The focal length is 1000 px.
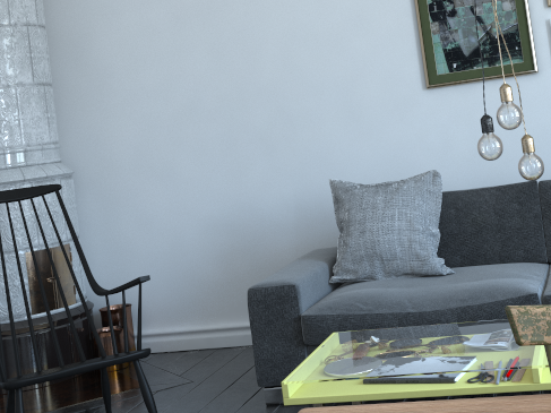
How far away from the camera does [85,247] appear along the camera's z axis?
567cm

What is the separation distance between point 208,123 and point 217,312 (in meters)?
1.01

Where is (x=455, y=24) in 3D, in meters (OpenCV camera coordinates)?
(0.91, -0.91, 4.92)

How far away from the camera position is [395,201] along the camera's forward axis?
14.7 feet

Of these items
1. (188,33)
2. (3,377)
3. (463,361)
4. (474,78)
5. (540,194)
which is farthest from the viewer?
(463,361)

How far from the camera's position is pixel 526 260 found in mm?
4519

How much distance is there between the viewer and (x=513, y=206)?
4.56m

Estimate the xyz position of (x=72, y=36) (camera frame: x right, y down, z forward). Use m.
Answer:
(-1.14, -0.95, 5.56)

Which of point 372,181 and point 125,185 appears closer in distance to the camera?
point 372,181

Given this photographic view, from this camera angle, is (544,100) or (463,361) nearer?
(544,100)

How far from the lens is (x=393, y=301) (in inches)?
160

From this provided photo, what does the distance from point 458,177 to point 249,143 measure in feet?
3.68

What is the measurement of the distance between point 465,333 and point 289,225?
6610 mm

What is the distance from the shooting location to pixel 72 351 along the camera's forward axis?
17.2 feet

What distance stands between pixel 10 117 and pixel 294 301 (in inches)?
76.1

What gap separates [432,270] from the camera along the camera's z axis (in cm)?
436

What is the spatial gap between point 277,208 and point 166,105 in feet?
2.73

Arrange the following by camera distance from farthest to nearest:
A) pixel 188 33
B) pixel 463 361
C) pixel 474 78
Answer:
pixel 463 361 > pixel 188 33 > pixel 474 78

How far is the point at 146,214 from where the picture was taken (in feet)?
18.2

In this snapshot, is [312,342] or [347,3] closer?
[312,342]

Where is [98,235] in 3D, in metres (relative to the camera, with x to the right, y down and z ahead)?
(-0.97, 0.15, 5.64)

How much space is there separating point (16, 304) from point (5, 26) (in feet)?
4.59

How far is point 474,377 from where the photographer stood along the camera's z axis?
280 cm
